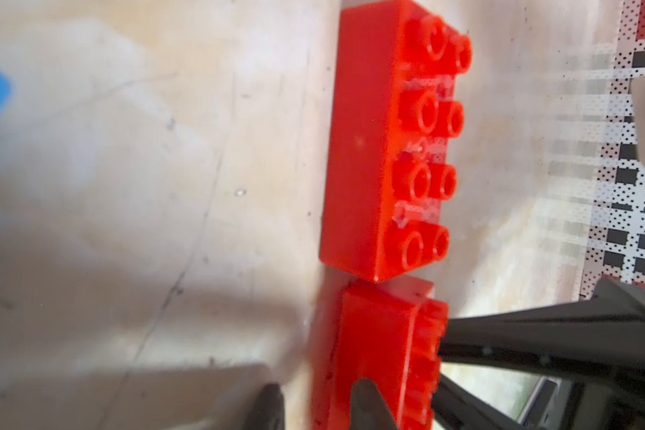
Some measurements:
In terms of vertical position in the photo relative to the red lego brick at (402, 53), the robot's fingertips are further down.
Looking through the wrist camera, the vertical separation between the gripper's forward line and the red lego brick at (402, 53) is 7.5 centimeters up.
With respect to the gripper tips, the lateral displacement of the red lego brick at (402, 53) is 2.1 centimeters to the right.
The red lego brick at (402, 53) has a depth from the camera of 8.6 centimeters.
